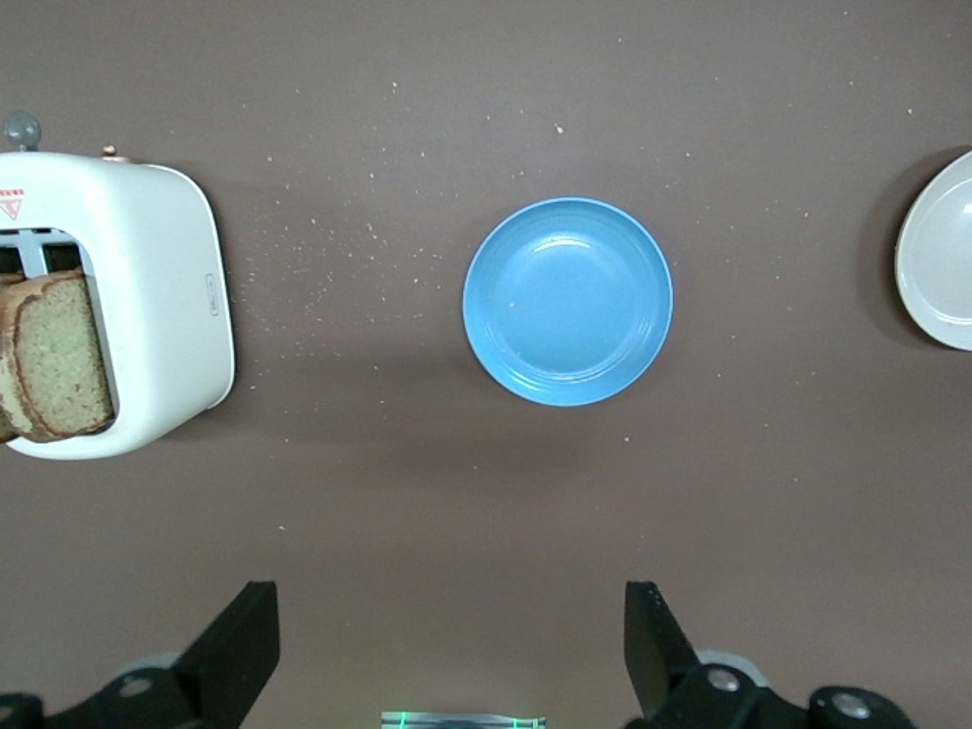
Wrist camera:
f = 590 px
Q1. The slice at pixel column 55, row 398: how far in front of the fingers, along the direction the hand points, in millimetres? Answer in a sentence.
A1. Depth-wise, along the approach, the slice at pixel column 55, row 398 lies in front of the fingers by 219 millimetres.

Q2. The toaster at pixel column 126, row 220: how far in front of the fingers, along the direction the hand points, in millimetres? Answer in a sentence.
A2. Depth-wise, along the approach, the toaster at pixel column 126, row 220 lies in front of the fingers by 264 millimetres.

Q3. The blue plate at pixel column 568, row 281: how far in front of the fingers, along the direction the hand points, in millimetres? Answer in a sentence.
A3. Depth-wise, along the approach, the blue plate at pixel column 568, row 281 lies in front of the fingers by 416 millimetres.

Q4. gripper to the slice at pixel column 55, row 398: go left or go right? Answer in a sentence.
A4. To reach the slice at pixel column 55, row 398, the hand has to go left.

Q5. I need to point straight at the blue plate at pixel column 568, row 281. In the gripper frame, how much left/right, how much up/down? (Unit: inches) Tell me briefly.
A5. You'd move 3.3 inches to the right and 4.4 inches up.

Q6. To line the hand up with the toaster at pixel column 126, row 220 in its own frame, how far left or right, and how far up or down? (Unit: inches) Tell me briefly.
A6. You'd move 9.8 inches to the left and 5.8 inches up.

